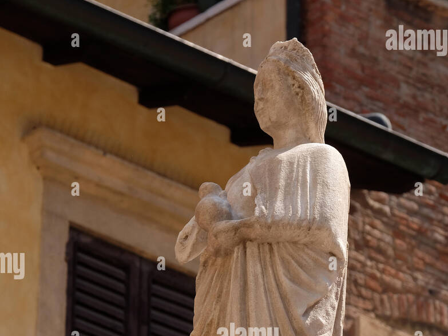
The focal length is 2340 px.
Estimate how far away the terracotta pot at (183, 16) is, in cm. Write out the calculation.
Endpoints: (167, 27), (198, 8)
Physical span ≈ 24.3 cm
Span in pixels = √((198 - 167)² + (27 - 8)²) = 36 px
Distance = focal length · physical span / span in pixels = 2340 · 24.3 / 36 = 1579.5 cm
